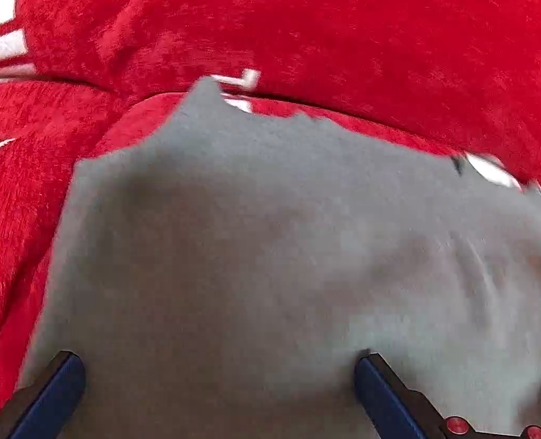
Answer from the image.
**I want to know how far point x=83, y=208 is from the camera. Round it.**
approx. 13 cm

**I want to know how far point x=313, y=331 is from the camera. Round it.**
approx. 12 cm

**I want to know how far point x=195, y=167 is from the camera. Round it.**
approx. 15 cm

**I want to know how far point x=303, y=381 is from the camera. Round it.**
approx. 11 cm

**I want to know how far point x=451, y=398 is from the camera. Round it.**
approx. 11 cm

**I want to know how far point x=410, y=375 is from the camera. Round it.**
approx. 11 cm

